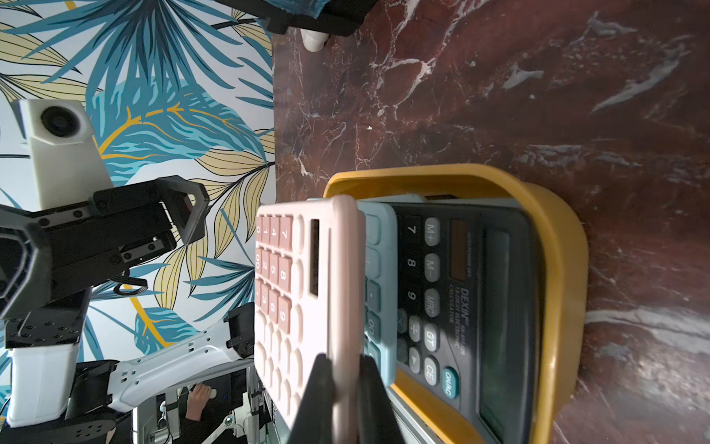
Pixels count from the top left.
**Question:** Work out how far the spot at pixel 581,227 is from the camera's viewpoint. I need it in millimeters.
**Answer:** 150 mm.

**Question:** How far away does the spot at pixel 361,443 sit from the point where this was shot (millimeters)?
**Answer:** 65 mm.

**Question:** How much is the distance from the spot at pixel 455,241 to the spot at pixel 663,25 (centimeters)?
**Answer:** 13.3 cm.

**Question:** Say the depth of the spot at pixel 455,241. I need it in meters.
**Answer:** 0.157 m.

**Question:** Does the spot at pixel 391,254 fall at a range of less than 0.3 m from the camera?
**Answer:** Yes.

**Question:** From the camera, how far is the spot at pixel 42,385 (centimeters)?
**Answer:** 33.1 cm.

